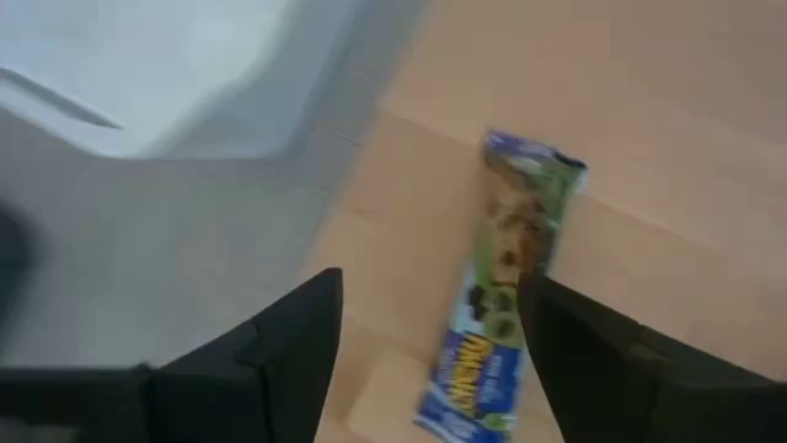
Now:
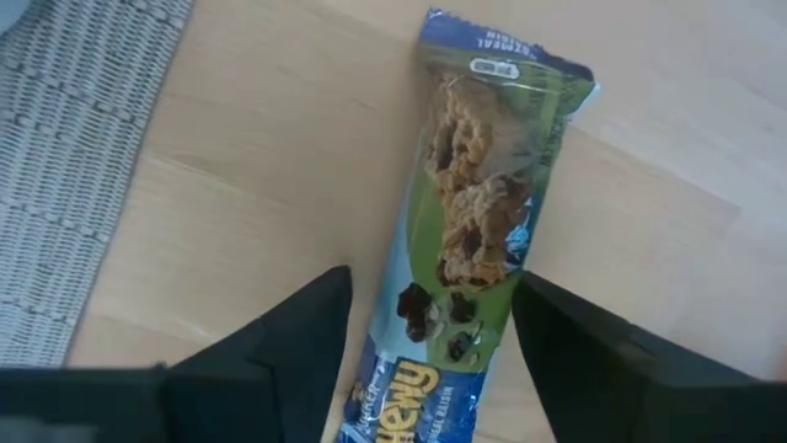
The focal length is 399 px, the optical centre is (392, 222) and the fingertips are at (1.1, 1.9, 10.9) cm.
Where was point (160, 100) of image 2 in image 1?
[347, 180]
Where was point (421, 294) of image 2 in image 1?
[479, 291]
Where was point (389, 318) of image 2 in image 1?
[459, 305]
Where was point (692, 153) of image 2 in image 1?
[674, 214]
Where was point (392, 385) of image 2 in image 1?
[459, 350]
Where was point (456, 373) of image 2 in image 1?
[503, 346]
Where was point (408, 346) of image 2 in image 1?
[471, 323]
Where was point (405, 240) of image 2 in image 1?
[472, 259]
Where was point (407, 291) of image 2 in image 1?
[472, 289]
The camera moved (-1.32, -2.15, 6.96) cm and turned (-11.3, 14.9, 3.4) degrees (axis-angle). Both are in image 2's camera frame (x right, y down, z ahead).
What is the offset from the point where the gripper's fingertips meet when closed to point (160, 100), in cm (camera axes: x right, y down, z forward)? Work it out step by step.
In image 1: (347, 180)
Lens distortion: small
With the camera's turn undone = (347, 180) rotated by (11.3, -14.9, -3.4) degrees = (226, 98)
Disparity in x = 226 − 160 = 66 px
Pixels from centre = 226 − 392 = -166 px
Depth = (focal length × move right − pixels from centre × move ahead) / disparity = (399 × (-1.32) − (-166) × 6.96) / 66 = (-526.68 − (-1155.36)) / 66 = 628.68 / 66 = 9.5 cm
Right of the camera = (x − centre x) × depth / focal length = (160 − 392) × 9.5 / 399 = -5.5 cm
Down from the camera = (y − centre y) × depth / focal length = (100 − 222) × 9.5 / 399 = -2.9 cm
Offset = (right, down, depth) − fingertips = (-5.5, -2.9, 9.5) − (1.1, 1.9, 10.9) = (-6.6, -4.8, -1.4) cm
Is that point where the fingertips would close? no
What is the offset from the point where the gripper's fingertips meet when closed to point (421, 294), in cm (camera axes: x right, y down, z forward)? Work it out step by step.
In image 1: (479, 291)
Lens distortion: small
With the camera's turn undone = (479, 291) rotated by (11.3, -14.9, -3.4) degrees = (375, 209)
Disparity in y = 209 − 294 = -85 px
Pixels from centre = 209 − 222 = -13 px
Depth = (focal length × move down − pixels from centre × move ahead) / disparity = (399 × (-2.15) − (-13) × 6.96) / (-85) = (-857.85 − (-90.48)) / (-85) = -767.37 / (-85) = 9.0 cm
Right of the camera = (x − centre x) × depth / focal length = (421 − 392) × 9.0 / 399 = 0.7 cm
Down from the camera = (y − centre y) × depth / focal length = (294 − 222) × 9.0 / 399 = 1.6 cm
Offset = (right, down, depth) − fingertips = (0.7, 1.6, 9.0) − (1.1, 1.9, 10.9) = (-0.4, -0.3, -1.9) cm
Is that point where the fingertips would close? yes
